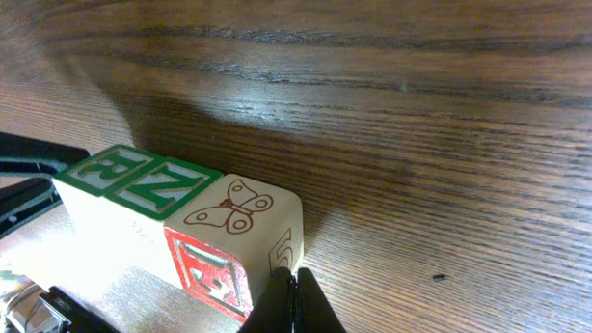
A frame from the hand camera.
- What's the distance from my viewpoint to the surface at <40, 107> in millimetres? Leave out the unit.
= 174
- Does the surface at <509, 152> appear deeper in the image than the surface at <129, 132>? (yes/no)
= no
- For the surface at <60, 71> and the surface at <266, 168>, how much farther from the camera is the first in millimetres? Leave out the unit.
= 42
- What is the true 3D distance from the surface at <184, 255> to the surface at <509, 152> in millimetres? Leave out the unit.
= 86
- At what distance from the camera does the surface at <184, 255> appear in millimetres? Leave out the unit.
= 92
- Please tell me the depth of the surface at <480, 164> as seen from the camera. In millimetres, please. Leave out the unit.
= 67
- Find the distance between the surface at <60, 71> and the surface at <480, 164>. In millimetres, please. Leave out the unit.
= 173
